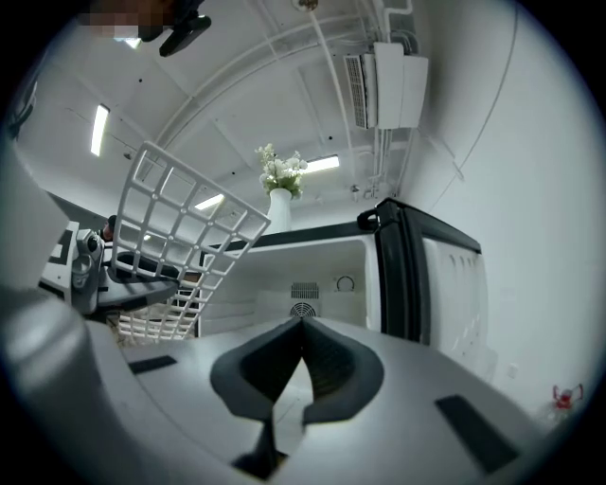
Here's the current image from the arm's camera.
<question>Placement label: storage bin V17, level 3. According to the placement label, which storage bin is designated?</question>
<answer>The designated storage bin is V17.</answer>
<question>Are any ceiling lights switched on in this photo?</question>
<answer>Yes, they are.</answer>
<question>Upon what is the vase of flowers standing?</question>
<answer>The vase is standing on top of the open white appliance.</answer>
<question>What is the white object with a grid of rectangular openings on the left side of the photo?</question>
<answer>A wire rack or basket</answer>
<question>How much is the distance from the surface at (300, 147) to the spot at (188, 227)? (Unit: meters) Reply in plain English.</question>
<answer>Roughly 3.90 m in a straight line.</answer>
